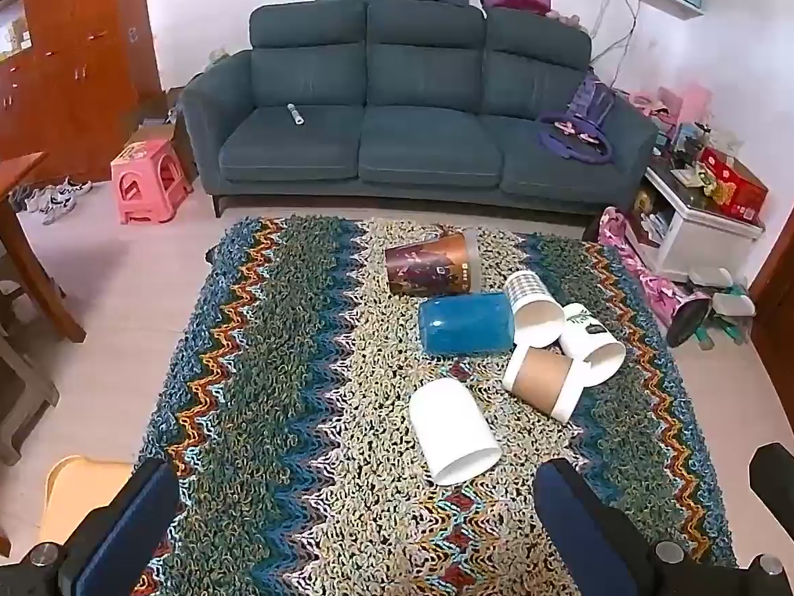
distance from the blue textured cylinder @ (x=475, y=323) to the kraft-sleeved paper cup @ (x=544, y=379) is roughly 9.9 centimeters
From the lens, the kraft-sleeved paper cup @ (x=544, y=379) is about 39.2 centimeters away.
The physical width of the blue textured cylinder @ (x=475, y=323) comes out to 6.6 centimeters.
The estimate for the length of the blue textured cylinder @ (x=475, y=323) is 10.4 centimeters.
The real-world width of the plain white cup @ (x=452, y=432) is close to 6.2 centimeters.
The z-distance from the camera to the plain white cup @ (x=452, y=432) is 35.7 centimeters.
